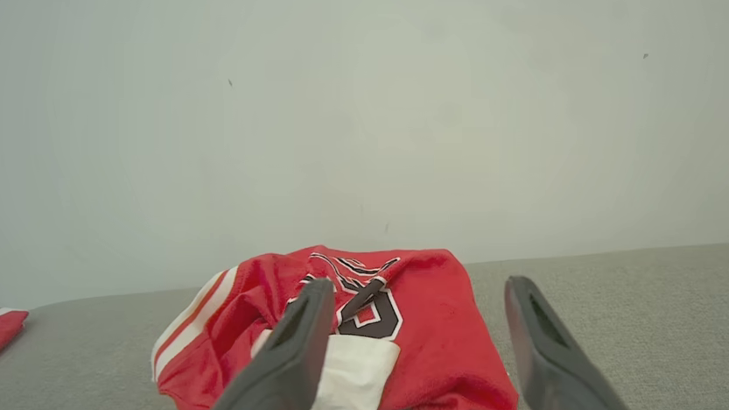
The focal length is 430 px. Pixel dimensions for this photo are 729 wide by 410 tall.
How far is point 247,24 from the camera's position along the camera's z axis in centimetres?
64.9

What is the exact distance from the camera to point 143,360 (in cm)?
42.1

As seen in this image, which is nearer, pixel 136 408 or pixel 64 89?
pixel 136 408

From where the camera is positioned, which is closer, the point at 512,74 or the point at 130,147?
the point at 512,74

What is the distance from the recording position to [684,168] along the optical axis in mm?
557

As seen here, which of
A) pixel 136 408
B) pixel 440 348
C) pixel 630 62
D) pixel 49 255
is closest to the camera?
pixel 440 348

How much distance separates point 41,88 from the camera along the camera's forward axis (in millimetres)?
761

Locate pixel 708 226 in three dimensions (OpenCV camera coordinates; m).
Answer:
(0.513, 0.029, 0.570)

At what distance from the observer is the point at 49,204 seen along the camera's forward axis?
2.734ft

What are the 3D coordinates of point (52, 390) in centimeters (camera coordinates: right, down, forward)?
(-27.9, 16.7, 41.0)

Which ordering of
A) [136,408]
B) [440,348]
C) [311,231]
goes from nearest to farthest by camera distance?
[440,348]
[136,408]
[311,231]

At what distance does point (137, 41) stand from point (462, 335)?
662 millimetres

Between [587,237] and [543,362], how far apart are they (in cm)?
62.5

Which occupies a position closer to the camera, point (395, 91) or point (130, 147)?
point (395, 91)

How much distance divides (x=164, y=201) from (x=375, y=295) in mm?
585

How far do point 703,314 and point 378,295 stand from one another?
0.274 metres

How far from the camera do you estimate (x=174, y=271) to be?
0.813 meters

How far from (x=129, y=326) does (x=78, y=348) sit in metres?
0.050

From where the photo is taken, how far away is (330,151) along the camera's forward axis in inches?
26.55

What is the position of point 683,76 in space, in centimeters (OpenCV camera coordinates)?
(42.3, -17.5, 52.8)

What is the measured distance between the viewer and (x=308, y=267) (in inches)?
12.63

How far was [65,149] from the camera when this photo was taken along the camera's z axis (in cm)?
78.8

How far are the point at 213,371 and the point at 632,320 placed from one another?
313mm
